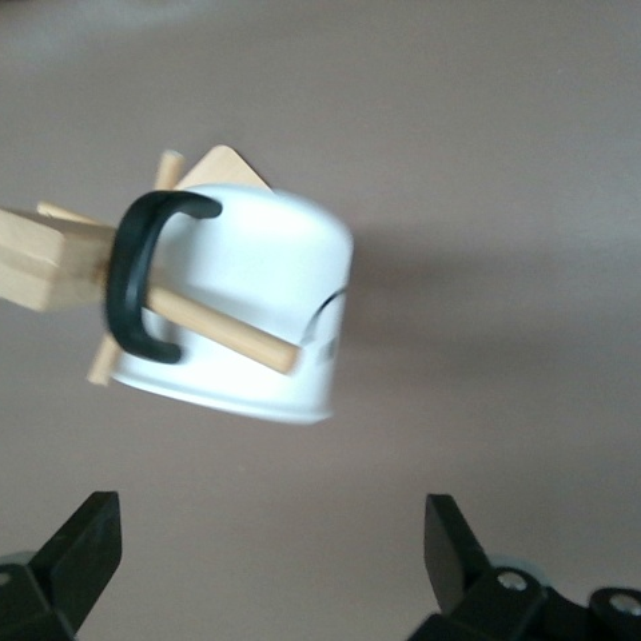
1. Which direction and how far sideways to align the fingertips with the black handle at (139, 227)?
left by 45 millimeters
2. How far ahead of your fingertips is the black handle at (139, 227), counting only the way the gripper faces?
16 millimeters
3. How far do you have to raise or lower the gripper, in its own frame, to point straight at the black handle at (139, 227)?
up by 94 millimeters
